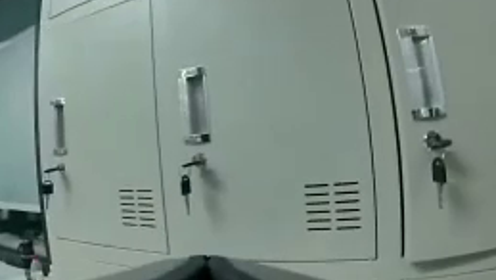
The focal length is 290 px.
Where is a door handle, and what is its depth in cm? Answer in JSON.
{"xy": [192, 81], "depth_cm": 41.4}
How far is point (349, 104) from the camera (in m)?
0.331
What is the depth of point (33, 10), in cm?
186.9
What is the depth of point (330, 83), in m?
0.341
